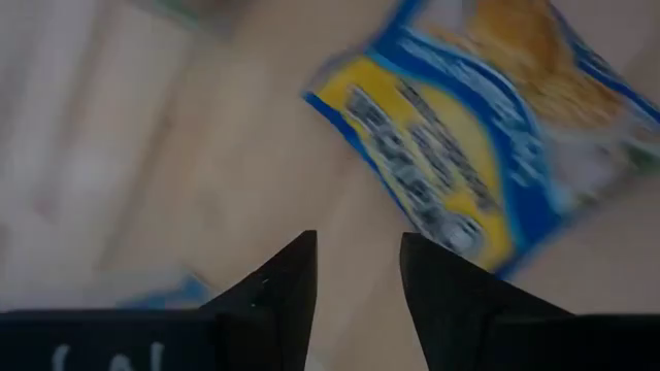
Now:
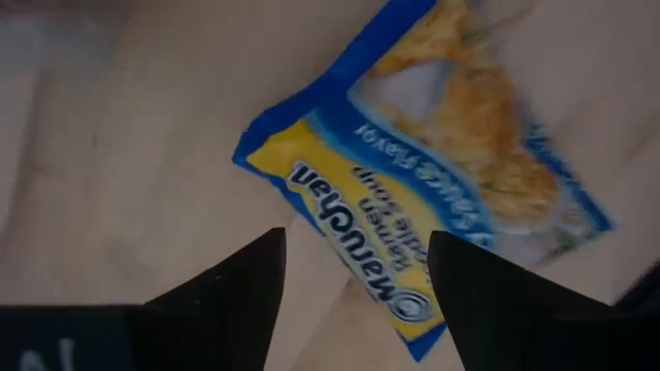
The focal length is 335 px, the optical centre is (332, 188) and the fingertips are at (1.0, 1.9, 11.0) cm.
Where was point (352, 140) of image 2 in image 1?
[396, 54]
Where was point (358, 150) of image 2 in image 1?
[402, 63]
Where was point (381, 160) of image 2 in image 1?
[423, 69]
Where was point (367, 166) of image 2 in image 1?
[411, 79]
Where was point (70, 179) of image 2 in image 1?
[187, 131]
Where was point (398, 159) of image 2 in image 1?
[440, 66]
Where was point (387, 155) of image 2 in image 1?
[429, 63]
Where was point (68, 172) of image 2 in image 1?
[187, 126]
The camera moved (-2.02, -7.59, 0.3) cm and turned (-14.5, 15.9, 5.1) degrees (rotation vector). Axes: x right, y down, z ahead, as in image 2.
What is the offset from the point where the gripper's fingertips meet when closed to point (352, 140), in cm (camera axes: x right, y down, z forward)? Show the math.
In image 1: (396, 54)
Lens distortion: small
With the camera's turn undone = (396, 54) rotated by (14.5, -15.9, -5.1) degrees = (286, -58)
Disparity in y = -58 - 140 = -198 px
Pixels from centre = -58 - 188 = -246 px
Depth = (focal length × move down - pixels from centre × move ahead) / disparity = (335 × (-7.59) - (-246) × 0.3) / (-198) = (-2542.65 - (-73.8)) / (-198) = -2468.85 / (-198) = 12.5 cm
Right of the camera = (x - centre x) × depth / focal length = (352 - 332) × 12.5 / 335 = 0.7 cm
Down from the camera = (y - centre y) × depth / focal length = (140 - 188) × 12.5 / 335 = -1.8 cm
Offset = (right, down, depth) - fingertips = (0.7, -1.8, 12.5) - (1.0, 1.9, 11.0) = (-0.3, -3.7, 1.5) cm
Between the fingers? no
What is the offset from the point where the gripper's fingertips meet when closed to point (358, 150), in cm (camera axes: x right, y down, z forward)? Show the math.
In image 1: (402, 63)
Lens distortion: small
With the camera's turn undone = (402, 63) rotated by (14.5, -15.9, -5.1) degrees = (294, -46)
Disparity in y = -46 - 150 = -196 px
Pixels from centre = -46 - 188 = -234 px
Depth = (focal length × move down - pixels from centre × move ahead) / disparity = (335 × (-7.59) - (-234) × 0.3) / (-196) = (-2542.65 - (-70.2)) / (-196) = -2472.45 / (-196) = 12.6 cm
Right of the camera = (x - centre x) × depth / focal length = (358 - 332) × 12.6 / 335 = 1.0 cm
Down from the camera = (y - centre y) × depth / focal length = (150 - 188) × 12.6 / 335 = -1.4 cm
Offset = (right, down, depth) - fingertips = (1.0, -1.4, 12.6) - (1.0, 1.9, 11.0) = (0.0, -3.3, 1.6) cm
Between the fingers? no
